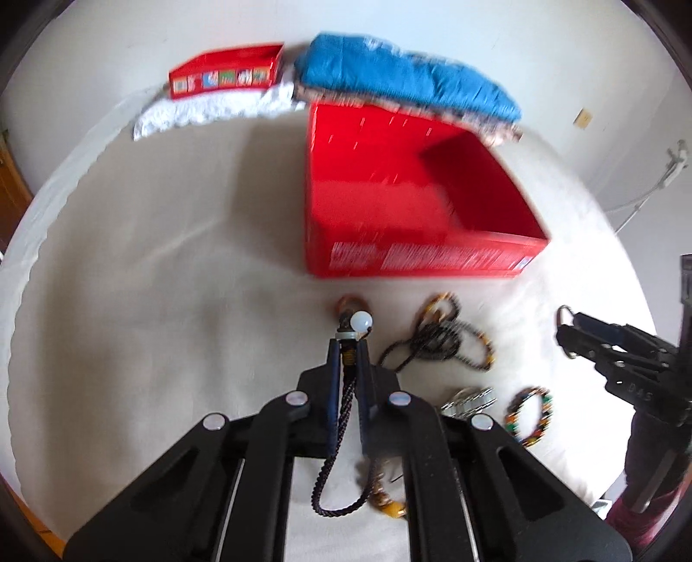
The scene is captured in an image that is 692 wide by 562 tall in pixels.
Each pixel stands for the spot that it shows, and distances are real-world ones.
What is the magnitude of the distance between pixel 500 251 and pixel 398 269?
0.103 metres

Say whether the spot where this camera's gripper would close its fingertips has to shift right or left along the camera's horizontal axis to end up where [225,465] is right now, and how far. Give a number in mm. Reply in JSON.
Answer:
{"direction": "left", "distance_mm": 32}

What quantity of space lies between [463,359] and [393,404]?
6.73 inches

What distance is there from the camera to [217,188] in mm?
268

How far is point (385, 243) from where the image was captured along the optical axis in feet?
0.642

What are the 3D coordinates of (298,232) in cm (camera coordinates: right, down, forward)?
(-4.8, -5.1, 25.3)

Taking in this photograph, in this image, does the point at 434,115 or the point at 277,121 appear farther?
the point at 434,115

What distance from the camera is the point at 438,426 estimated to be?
60 mm

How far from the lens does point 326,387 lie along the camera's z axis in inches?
3.18

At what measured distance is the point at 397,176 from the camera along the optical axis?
0.326 m

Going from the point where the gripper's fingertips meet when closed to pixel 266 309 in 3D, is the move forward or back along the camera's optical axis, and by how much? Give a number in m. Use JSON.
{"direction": "forward", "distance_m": 0.079}

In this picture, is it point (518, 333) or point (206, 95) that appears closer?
point (518, 333)

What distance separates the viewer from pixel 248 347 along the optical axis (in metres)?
0.191

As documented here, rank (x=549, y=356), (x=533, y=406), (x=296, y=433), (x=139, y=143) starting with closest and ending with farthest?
(x=296, y=433), (x=533, y=406), (x=549, y=356), (x=139, y=143)

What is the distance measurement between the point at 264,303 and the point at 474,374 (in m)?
0.193

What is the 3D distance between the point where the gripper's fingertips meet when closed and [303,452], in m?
0.070

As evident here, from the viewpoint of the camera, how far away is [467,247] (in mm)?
211

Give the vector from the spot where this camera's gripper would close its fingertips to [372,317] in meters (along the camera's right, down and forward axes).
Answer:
(0.021, -0.008, 0.091)

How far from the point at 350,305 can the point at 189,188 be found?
9.31 inches

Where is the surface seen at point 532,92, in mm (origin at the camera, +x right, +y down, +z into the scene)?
(628, -653, 555)

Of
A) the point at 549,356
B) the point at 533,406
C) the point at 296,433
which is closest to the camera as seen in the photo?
the point at 296,433

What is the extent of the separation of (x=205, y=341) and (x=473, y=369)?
228 mm

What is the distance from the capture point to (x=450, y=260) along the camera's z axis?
0.226 meters

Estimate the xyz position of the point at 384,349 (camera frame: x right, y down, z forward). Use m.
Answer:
(0.030, 0.053, 0.208)

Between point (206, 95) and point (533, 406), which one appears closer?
point (533, 406)

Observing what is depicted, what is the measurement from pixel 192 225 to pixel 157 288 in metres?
0.077

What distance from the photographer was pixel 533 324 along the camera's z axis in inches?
9.67
